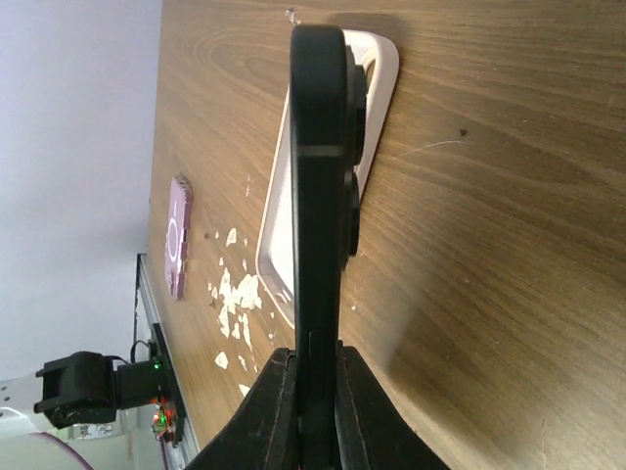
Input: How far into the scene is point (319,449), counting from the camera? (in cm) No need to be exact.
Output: 8
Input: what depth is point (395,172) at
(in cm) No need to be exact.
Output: 16
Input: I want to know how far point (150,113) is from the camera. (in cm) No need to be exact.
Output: 68
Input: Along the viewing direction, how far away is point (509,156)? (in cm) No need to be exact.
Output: 12
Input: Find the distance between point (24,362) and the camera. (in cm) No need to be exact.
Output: 77
